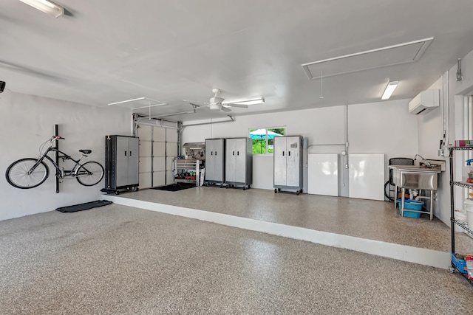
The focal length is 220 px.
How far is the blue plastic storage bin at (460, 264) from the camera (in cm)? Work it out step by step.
Endpoints: (458, 253), (459, 272)
Physical size ≈ 20.6 cm
Size in pixels = √((459 − 458)² + (272 − 253)²) = 19 px
Depth = focal length × physical size ÷ size in pixels = 220 × 20.6 ÷ 19 = 238.5 cm
